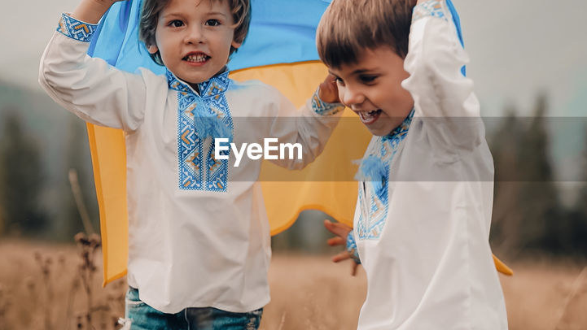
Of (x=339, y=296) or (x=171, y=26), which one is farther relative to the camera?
(x=339, y=296)

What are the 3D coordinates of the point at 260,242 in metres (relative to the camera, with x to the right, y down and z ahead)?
(-0.14, 0.33, 3.13)

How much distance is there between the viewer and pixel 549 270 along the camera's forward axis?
14.8 metres

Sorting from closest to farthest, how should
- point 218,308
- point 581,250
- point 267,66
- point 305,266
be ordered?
point 218,308, point 267,66, point 305,266, point 581,250

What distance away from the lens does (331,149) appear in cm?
370

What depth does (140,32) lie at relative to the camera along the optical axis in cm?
332

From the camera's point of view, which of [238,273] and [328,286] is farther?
[328,286]

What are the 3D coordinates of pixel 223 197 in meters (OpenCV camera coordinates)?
(-0.28, 0.13, 3.04)

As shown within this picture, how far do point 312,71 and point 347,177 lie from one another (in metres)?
0.58

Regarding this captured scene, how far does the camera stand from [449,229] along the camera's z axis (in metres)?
2.42

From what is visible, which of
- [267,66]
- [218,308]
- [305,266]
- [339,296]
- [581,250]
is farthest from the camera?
[581,250]

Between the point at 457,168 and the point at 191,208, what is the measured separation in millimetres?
1115

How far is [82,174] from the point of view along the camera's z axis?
7269 centimetres

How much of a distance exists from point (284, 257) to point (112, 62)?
12.8 meters

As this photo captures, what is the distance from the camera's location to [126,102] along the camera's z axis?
3100 mm

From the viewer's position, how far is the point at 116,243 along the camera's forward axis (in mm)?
3579

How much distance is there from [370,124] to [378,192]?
25 centimetres

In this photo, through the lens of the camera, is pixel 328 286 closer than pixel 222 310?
No

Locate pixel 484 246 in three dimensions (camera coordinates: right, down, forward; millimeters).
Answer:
(646, 277, 2451)

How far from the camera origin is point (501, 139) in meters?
55.4

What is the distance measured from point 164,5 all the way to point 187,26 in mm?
142

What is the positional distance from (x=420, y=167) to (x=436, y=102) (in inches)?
9.8

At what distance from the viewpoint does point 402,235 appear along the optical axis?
96.8 inches
